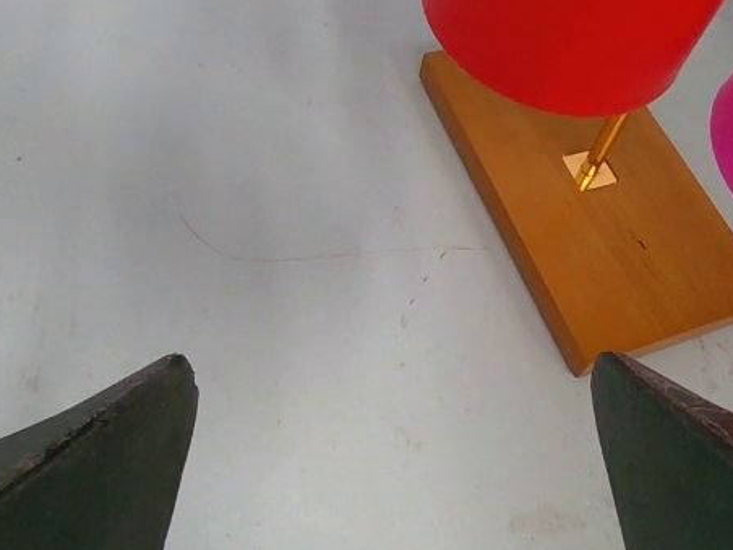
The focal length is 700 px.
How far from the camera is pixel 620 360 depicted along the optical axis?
13.2 cm

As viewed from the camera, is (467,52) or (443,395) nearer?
(467,52)

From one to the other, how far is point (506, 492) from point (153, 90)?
294 mm

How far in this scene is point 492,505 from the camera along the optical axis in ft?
1.010

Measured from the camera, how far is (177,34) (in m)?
0.434

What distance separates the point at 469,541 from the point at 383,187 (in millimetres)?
191

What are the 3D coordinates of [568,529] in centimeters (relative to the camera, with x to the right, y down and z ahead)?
(9.1, 11.4, 30.5)

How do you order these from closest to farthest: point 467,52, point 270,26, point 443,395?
1. point 467,52
2. point 443,395
3. point 270,26

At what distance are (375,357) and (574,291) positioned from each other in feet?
0.345

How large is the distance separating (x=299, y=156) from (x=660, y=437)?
314mm

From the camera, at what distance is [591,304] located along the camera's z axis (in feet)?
1.123

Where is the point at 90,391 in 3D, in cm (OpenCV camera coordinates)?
(-12.4, 5.3, 31.8)

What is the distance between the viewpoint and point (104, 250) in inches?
13.96

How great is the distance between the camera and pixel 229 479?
0.997ft

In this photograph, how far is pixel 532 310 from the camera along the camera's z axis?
0.359 meters

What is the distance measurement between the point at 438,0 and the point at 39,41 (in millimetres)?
315

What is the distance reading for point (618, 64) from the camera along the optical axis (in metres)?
0.181

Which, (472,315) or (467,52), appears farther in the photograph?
(472,315)

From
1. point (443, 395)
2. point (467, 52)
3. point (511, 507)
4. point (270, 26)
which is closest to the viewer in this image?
point (467, 52)

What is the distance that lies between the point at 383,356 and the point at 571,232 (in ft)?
0.392

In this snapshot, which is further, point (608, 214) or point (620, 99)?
point (608, 214)

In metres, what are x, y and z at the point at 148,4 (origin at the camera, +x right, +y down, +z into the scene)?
(-0.136, -0.170, 0.445)

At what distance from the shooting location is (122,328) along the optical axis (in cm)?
33.4
